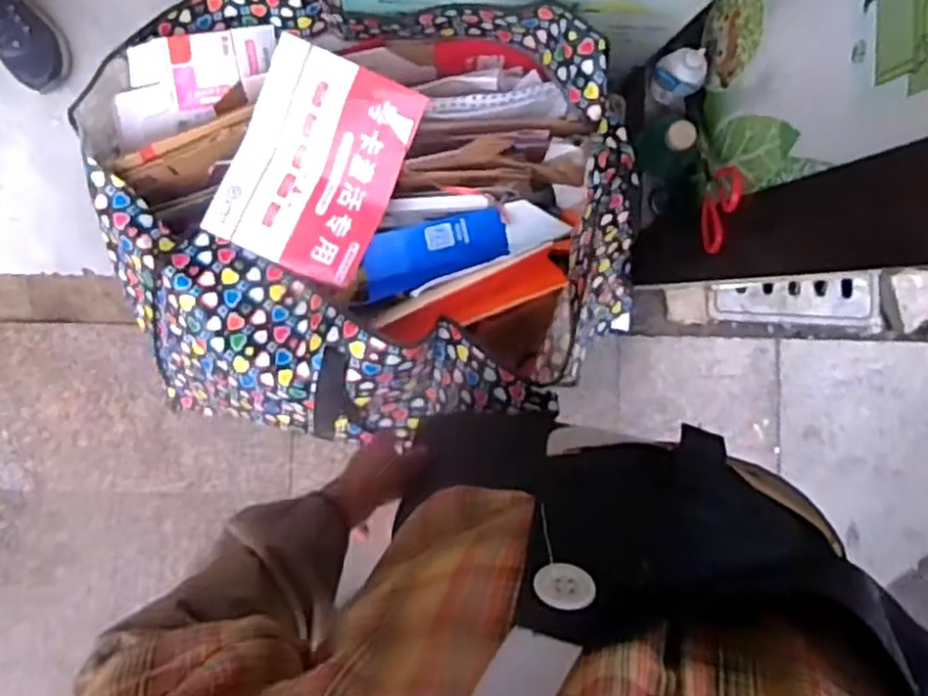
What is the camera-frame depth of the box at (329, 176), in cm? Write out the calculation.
Opposite edges: (361, 65), (276, 266)
Real size across the line of sight ≈ 27.9 cm
Size in the image = √((361 - 276)² + (266 - 65)²) = 218 px
Focal length ≈ 740 px
Depth = focal length × real size / size in the image = 740 × 27.9 / 218 = 94.7 cm
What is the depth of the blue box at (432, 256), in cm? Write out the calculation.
Opposite edges: (359, 274), (507, 235)
Real size across the line of sight ≈ 19.9 cm
Size in the image = √((507 - 359)² + (274 - 235)²) = 153 px
Depth = focal length × real size / size in the image = 740 × 19.9 / 153 = 96.2 cm
